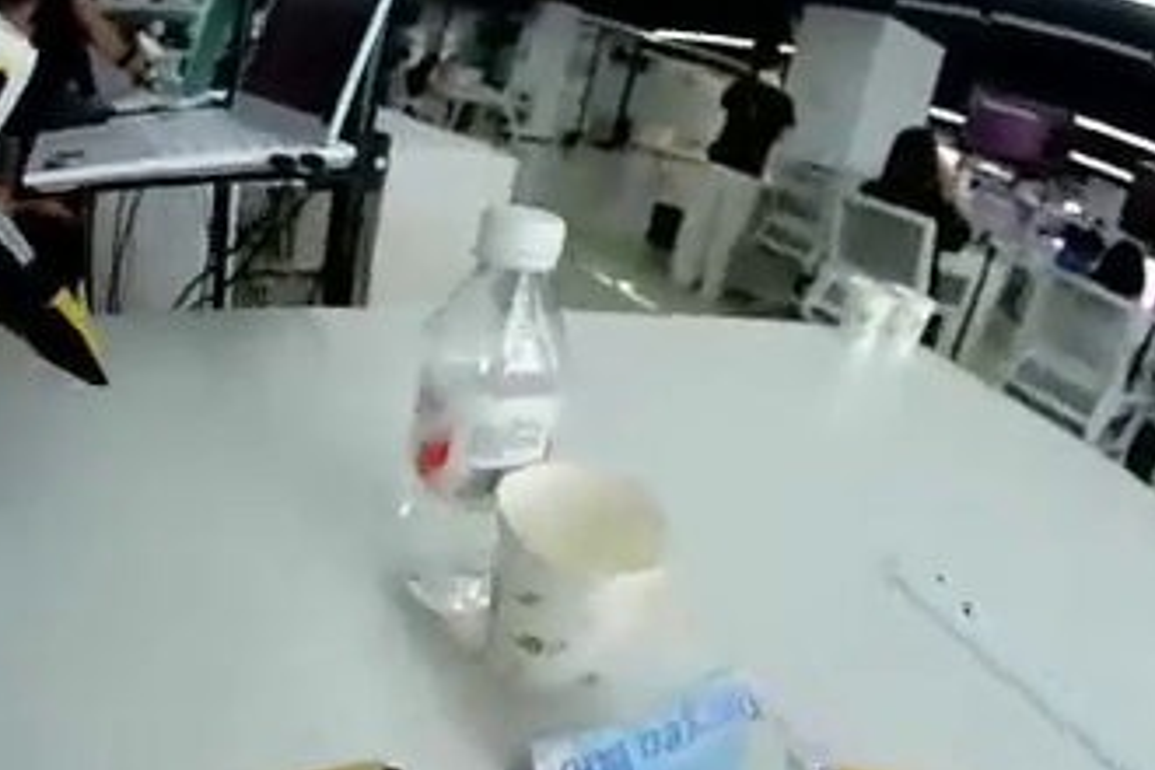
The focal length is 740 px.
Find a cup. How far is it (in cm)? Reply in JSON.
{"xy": [579, 579], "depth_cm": 25.2}
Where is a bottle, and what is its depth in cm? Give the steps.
Position in the image: (484, 414)
Endpoints: (419, 402), (554, 419)
Apparent size = √((554 - 419)² + (419 - 402)²) = 136 px
True size ≈ 5.5 cm
Distance = focal length · true size / apparent size = 740 · 5.5 / 136 = 29.9 cm
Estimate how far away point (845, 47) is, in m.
4.81
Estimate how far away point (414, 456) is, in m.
0.31
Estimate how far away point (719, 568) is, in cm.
40.9
